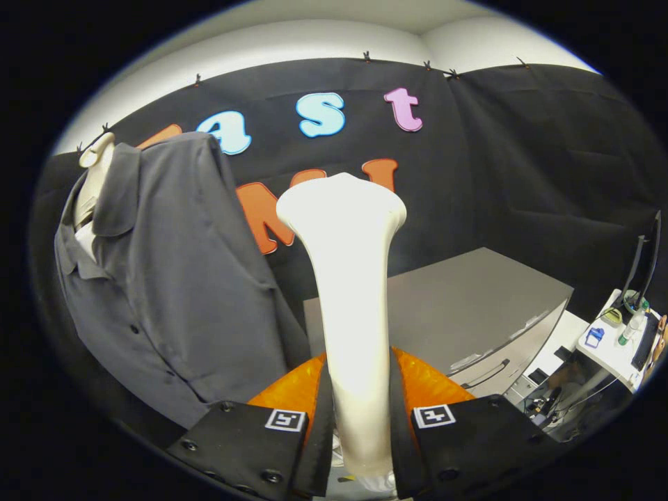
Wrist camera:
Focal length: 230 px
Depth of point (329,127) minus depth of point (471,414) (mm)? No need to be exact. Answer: Depth difference is 797 millimetres.
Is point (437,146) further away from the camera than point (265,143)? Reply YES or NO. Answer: YES
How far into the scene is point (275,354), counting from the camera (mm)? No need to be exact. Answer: About 289 millimetres from the camera.
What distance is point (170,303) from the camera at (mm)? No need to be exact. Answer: 259 millimetres.
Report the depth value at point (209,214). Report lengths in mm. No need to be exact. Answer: Close to 258 millimetres.
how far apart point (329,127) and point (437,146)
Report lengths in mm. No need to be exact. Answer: Just about 582 millimetres.
